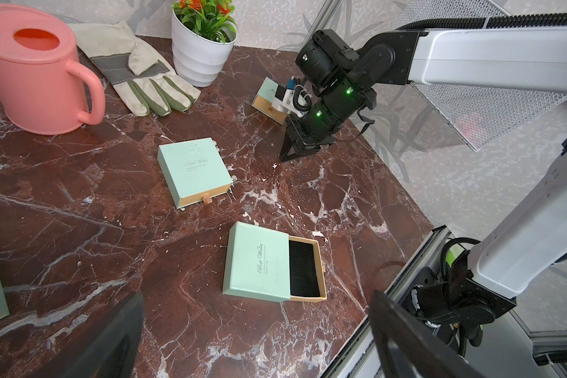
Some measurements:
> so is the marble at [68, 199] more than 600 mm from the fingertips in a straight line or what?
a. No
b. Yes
a
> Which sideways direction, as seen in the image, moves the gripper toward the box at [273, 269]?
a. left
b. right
b
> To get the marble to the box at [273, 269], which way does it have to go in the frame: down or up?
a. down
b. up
a
